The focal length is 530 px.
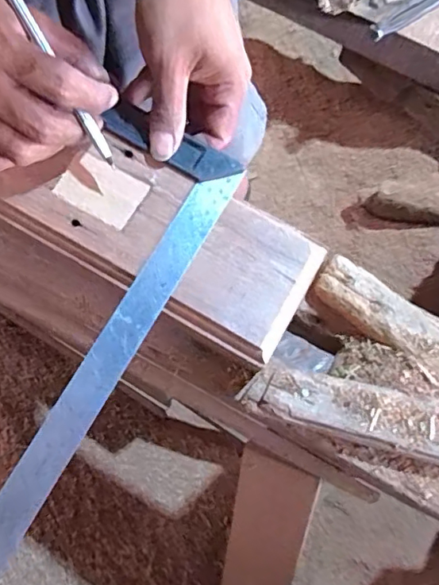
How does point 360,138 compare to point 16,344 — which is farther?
point 360,138

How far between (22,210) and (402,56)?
3.014ft

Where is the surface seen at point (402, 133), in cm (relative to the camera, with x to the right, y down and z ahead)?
(40.9, -35.6, 119.7)

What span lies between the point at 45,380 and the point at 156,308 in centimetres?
64.4

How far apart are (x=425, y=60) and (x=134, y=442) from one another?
0.887 meters

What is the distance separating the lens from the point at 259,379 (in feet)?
1.244

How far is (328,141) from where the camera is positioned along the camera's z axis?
1.282 meters

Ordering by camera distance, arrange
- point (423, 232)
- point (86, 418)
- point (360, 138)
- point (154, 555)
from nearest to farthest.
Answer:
point (86, 418), point (154, 555), point (423, 232), point (360, 138)

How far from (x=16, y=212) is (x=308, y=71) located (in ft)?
3.716

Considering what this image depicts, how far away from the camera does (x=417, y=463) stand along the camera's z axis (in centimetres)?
37.3

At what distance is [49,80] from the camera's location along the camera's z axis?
1.031ft

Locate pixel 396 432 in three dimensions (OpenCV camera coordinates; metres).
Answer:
(0.120, 0.095, 0.358)

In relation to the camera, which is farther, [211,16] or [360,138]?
[360,138]

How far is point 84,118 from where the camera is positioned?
1.128 feet

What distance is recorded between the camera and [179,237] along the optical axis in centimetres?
36.3

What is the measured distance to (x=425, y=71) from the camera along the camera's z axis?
3.415 feet

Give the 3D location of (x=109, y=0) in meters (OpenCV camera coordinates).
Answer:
(-0.095, -0.253, 0.460)

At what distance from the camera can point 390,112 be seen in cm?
120.0

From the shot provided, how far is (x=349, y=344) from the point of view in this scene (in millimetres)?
399

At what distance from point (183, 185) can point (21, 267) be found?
0.146 metres

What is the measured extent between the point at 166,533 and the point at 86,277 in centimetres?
57.6

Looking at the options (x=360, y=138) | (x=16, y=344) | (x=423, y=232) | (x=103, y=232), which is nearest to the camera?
(x=103, y=232)

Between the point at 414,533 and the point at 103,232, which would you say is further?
the point at 414,533
